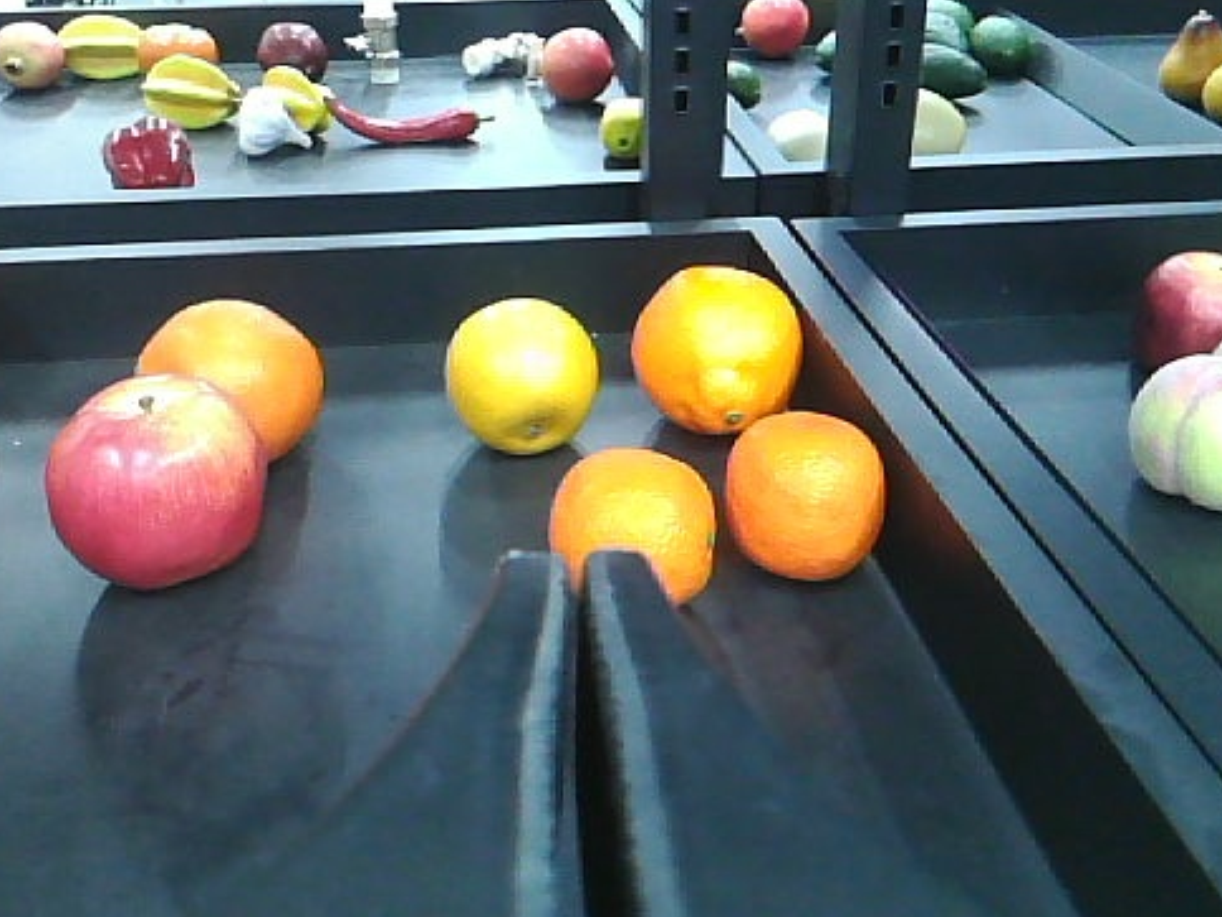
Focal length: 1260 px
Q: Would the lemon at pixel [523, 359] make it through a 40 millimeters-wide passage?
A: no
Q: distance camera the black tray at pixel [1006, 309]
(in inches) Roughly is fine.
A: approximately 33 inches
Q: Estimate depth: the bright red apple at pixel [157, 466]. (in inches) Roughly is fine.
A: approximately 21 inches
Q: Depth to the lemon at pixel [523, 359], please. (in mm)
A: approximately 644 millimeters
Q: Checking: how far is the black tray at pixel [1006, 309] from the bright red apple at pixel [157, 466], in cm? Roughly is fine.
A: approximately 55 centimeters
